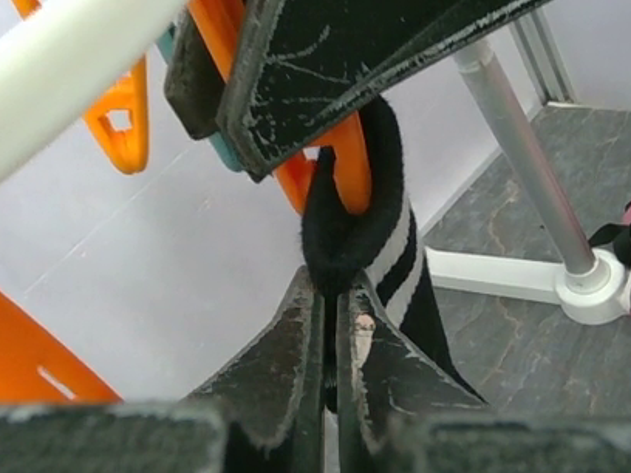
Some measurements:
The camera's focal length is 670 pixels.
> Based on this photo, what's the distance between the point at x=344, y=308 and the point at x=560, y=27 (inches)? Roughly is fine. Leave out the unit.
28
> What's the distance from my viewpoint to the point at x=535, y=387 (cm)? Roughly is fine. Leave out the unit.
52
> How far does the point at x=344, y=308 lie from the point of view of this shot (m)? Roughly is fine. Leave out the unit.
0.11
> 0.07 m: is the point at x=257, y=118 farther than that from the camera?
Yes
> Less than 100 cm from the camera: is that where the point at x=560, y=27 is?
Yes
